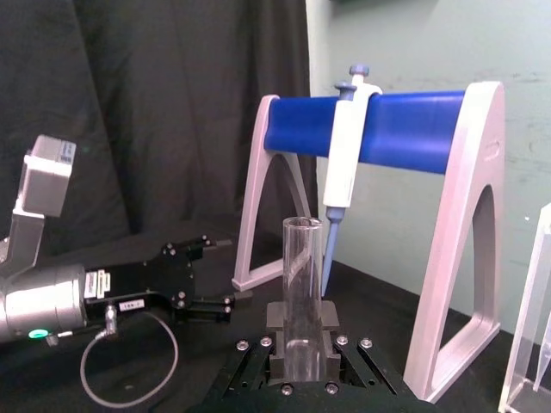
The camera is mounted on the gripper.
### What depth does the camera see pixel 298,286 at (metres)? No need to be exact. Number only.
0.14

### What depth does the camera see the tube @ 302,284 at (metres)? No need to be exact. Number only.
0.14

### What depth does the camera see pixel 248,279 at (metres)? No need to be exact. Number only.
0.52

